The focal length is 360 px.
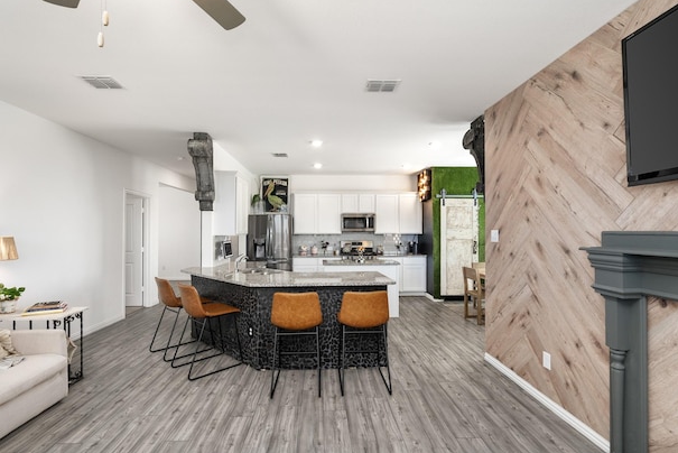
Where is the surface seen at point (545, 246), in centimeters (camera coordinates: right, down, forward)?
(169, 16, 298)

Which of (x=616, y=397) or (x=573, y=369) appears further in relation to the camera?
(x=573, y=369)

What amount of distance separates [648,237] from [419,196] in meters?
6.04

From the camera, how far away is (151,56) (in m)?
2.66

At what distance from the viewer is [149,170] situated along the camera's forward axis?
6585mm

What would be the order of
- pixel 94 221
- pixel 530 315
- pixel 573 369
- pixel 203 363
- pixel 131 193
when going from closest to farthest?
pixel 573 369
pixel 530 315
pixel 203 363
pixel 94 221
pixel 131 193

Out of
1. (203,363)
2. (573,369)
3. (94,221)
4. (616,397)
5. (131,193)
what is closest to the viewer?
(616,397)

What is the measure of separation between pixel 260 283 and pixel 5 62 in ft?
8.94

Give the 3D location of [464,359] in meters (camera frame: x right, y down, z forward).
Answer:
(1.41, 1.50, 4.06)

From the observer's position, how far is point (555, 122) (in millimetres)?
2819

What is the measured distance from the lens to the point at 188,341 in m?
4.61

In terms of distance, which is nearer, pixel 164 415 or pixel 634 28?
pixel 634 28

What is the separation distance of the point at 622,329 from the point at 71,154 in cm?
585

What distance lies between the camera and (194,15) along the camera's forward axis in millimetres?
2170

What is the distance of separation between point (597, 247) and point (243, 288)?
3.17 meters

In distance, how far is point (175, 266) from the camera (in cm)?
971

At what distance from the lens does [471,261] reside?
7381mm

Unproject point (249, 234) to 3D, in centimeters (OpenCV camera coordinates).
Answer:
(-175, 17, 696)

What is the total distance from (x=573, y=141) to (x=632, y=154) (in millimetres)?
578

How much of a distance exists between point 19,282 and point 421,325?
5.09 m

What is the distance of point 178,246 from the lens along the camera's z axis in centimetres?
966

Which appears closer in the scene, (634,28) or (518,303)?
(634,28)

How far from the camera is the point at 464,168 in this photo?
7.44 metres
